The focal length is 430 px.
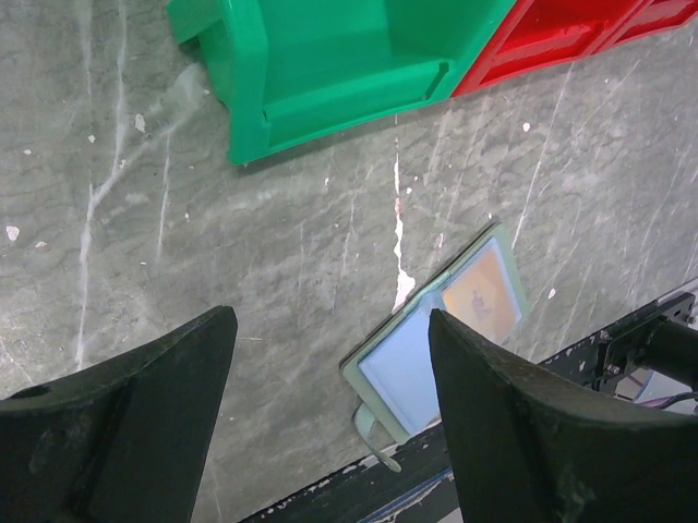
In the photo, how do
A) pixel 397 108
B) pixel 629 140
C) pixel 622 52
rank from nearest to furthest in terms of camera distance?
pixel 397 108
pixel 622 52
pixel 629 140

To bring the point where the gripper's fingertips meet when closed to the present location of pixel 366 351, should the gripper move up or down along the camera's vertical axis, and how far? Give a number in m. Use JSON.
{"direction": "down", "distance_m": 0.039}

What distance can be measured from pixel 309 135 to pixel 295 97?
21 mm

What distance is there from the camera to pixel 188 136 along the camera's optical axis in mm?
193

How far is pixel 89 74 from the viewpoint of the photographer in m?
0.17

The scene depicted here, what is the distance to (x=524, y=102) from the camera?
0.978 feet

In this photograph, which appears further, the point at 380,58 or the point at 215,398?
the point at 380,58

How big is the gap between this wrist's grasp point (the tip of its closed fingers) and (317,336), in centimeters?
11.9

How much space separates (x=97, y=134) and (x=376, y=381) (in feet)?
0.71

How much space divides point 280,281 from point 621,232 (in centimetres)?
36.1

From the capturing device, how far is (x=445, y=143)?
272mm

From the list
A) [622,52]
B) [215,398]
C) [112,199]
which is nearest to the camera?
[215,398]

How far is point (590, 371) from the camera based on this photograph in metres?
0.47

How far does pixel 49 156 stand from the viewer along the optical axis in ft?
0.55

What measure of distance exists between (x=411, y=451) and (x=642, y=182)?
1.114ft

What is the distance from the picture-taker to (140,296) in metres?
0.20

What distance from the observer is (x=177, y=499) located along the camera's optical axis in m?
0.10

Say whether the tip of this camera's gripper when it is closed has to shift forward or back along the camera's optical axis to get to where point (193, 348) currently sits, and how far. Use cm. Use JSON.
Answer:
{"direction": "back", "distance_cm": 4.0}

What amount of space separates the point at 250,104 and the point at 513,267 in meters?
0.26

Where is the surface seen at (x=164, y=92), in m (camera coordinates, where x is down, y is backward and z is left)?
(-0.074, -0.183, 0.079)

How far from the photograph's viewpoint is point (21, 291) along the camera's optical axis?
6.98 inches

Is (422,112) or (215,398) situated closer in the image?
(215,398)

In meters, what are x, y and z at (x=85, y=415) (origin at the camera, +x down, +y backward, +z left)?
(0.023, -0.065, 0.041)

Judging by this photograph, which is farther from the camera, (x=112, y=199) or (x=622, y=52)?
(x=622, y=52)

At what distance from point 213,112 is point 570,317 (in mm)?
379

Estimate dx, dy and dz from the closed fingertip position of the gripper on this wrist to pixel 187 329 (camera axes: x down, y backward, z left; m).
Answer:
(-0.001, 0.036, 0.044)

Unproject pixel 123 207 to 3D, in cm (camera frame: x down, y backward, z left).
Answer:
(-2.5, -18.8, 9.9)
